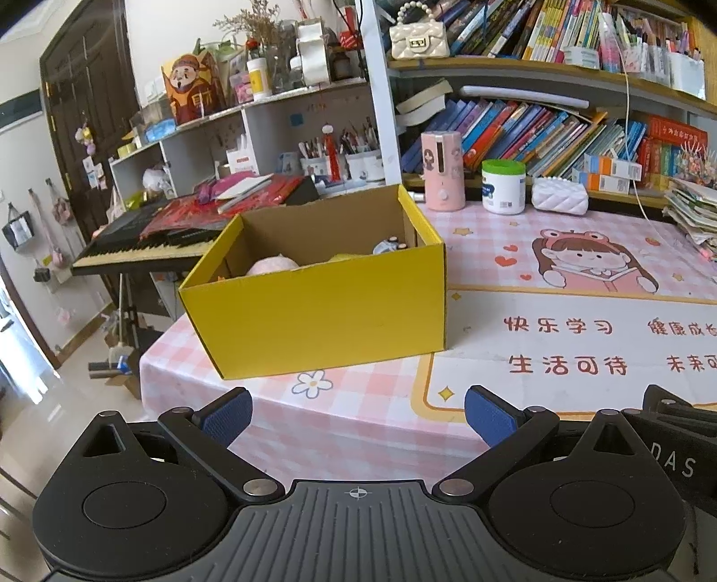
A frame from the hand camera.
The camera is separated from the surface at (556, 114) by 0.574 metres.
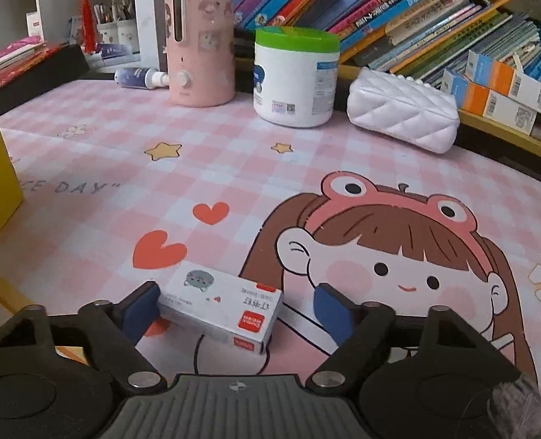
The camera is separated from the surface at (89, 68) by 0.520 metres.
